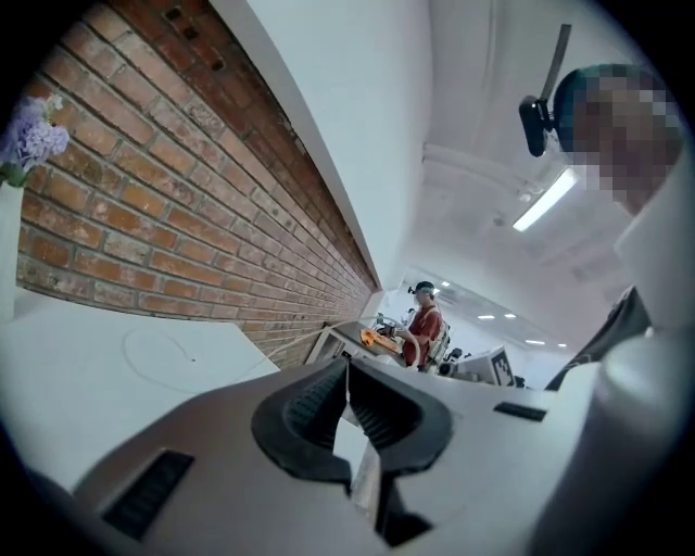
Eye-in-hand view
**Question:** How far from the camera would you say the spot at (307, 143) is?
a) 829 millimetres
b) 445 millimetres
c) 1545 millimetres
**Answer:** b

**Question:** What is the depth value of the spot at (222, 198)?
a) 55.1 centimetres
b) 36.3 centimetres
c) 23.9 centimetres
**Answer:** b

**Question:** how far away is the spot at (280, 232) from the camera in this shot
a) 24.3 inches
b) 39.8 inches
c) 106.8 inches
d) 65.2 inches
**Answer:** a

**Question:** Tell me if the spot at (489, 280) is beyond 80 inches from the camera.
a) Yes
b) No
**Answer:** a

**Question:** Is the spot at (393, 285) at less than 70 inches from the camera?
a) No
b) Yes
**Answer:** a

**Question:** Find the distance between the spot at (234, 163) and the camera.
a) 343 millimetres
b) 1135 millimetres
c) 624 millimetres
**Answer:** a

